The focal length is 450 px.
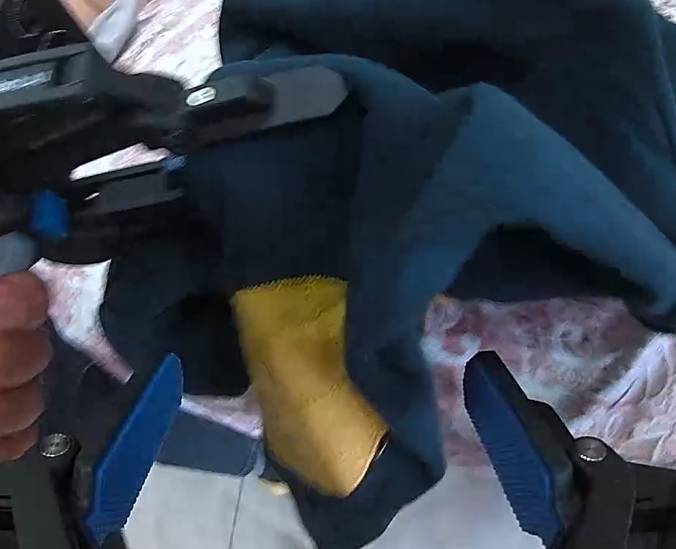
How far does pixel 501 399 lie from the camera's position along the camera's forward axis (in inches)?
3.70

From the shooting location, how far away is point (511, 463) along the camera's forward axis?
8.6 centimetres

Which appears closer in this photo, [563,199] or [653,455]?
[563,199]

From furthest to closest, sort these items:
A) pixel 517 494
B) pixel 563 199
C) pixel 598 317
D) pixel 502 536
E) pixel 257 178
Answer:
pixel 502 536 > pixel 598 317 > pixel 257 178 > pixel 563 199 > pixel 517 494

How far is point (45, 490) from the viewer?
2.47 inches

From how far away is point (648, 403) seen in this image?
6.10 inches

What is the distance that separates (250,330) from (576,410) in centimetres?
14.0

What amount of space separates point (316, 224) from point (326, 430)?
0.071 meters

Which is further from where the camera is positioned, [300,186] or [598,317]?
[598,317]

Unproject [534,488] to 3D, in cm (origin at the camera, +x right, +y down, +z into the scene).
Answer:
(3.7, 4.2, 7.4)

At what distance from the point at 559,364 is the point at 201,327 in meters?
0.158

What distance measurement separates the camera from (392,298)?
0.114 meters

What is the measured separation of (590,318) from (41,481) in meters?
0.204

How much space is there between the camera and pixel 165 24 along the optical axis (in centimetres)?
54.2

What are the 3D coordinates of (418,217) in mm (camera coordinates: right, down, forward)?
(20, -14, 110)

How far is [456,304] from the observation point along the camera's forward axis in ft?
0.697

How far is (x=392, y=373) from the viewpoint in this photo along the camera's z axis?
13.2 centimetres

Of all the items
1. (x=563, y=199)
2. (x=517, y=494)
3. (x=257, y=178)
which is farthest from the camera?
(x=257, y=178)

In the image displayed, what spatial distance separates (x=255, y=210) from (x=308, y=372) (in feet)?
0.187

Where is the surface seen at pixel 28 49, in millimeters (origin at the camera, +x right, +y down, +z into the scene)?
(-122, -86, 130)

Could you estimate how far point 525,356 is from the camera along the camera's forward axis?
0.621ft

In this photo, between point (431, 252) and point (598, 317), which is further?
point (598, 317)

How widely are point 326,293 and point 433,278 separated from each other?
0.162 feet
